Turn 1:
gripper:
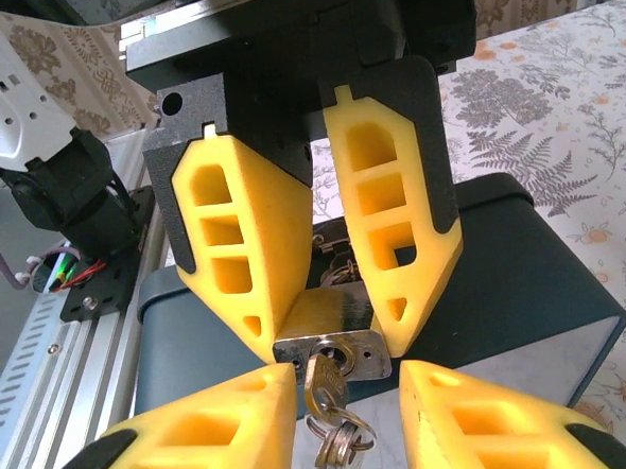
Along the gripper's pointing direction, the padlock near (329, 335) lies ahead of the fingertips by 1 centimeter.
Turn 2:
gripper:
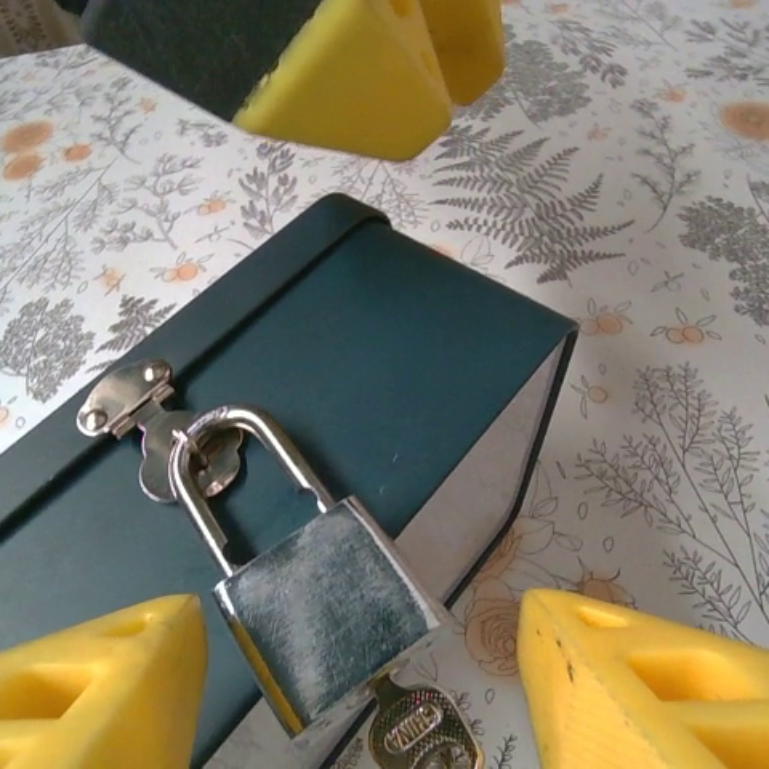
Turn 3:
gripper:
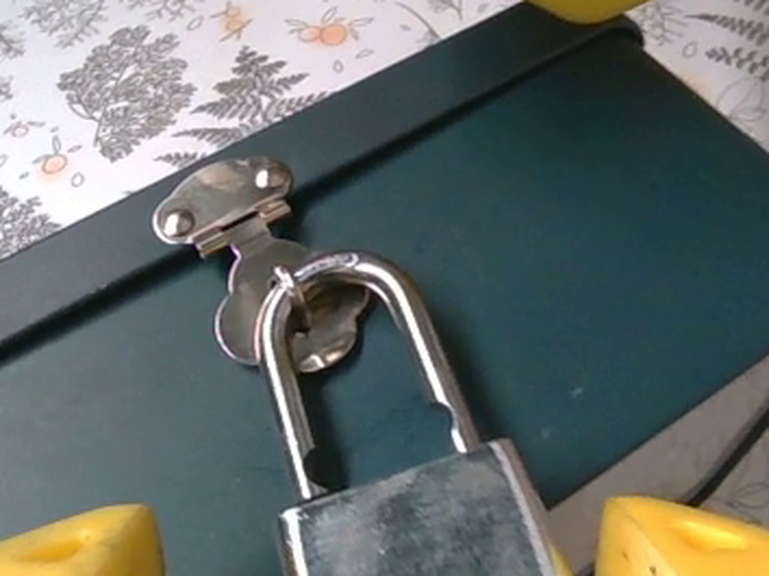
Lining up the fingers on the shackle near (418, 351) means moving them 1 centimeter to the right and 1 centimeter up.
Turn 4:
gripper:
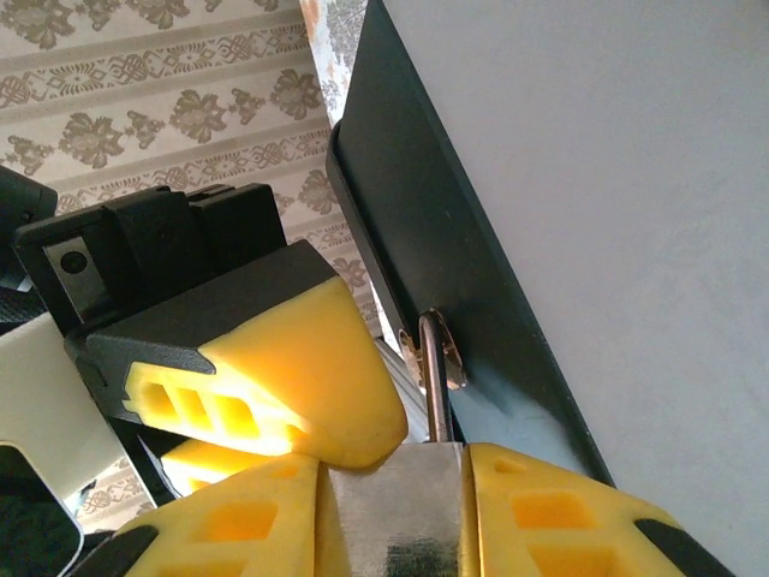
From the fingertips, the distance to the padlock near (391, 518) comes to 2 centimeters.
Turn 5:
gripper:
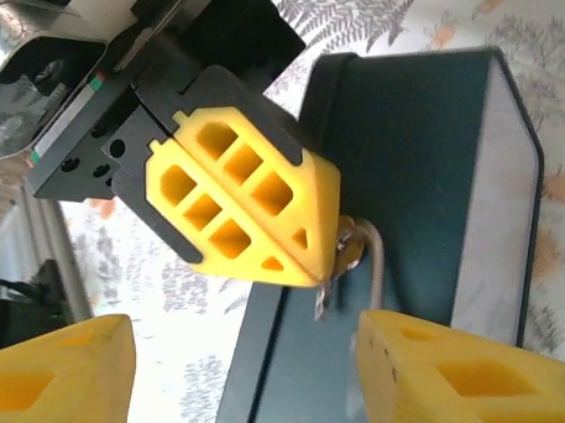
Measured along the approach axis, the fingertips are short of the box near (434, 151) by 8 centimeters.
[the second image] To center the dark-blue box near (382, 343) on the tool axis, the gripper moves 1 centimeter to the right and 2 centimeters up.
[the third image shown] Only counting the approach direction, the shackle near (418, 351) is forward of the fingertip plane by 2 centimeters.
